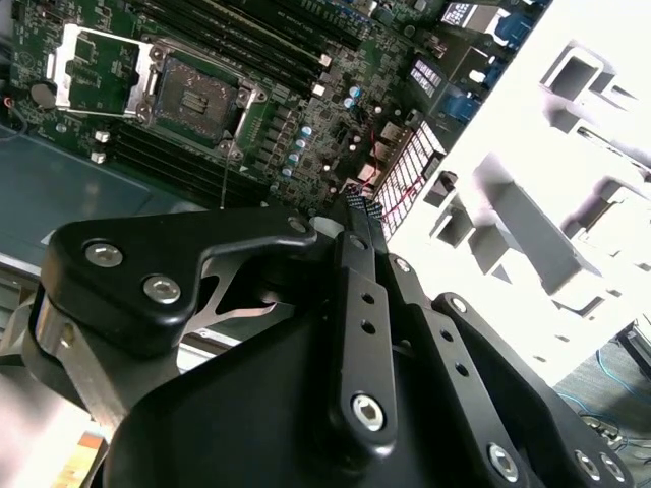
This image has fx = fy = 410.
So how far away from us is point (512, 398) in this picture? About 9.3 centimetres
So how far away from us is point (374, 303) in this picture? About 9.2 centimetres
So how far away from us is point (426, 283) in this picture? About 44.5 centimetres
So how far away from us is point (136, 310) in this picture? About 6.7 centimetres
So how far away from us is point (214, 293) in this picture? About 9.6 centimetres
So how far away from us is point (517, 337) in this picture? About 48.4 centimetres
